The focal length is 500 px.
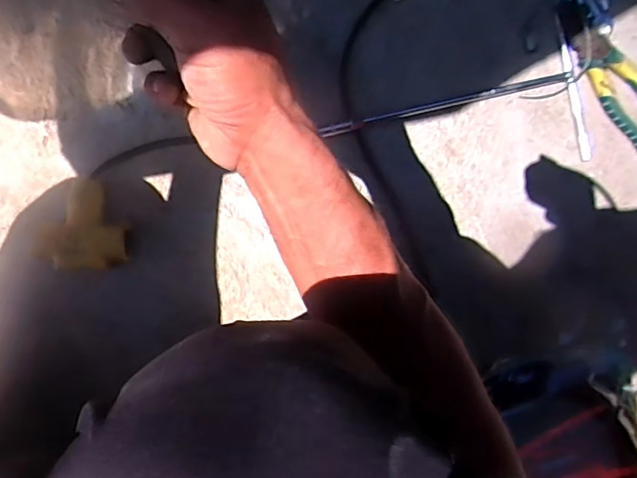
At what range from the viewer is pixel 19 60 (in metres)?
0.514

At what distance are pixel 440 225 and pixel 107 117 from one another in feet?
1.201

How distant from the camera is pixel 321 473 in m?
0.129

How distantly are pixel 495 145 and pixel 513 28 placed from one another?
129mm

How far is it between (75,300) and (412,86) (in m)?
0.395

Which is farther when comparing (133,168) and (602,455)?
(602,455)

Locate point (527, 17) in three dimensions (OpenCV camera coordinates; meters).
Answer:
(0.227, -0.239, 0.540)

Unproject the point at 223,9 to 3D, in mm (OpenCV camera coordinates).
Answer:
(-97, -234, 516)

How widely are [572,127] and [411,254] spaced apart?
228 millimetres

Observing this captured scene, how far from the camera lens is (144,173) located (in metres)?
0.521

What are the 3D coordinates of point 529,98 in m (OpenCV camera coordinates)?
(0.231, -0.154, 0.546)

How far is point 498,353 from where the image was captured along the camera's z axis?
0.557 meters

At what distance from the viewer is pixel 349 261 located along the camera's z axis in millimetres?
286

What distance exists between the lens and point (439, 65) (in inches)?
21.04

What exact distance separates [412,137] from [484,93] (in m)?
0.090

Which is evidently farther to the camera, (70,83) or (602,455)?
(602,455)

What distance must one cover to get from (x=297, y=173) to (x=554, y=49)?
41.9 centimetres

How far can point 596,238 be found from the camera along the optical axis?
0.554m

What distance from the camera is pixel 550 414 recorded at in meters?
0.527

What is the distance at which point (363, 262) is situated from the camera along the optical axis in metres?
0.286
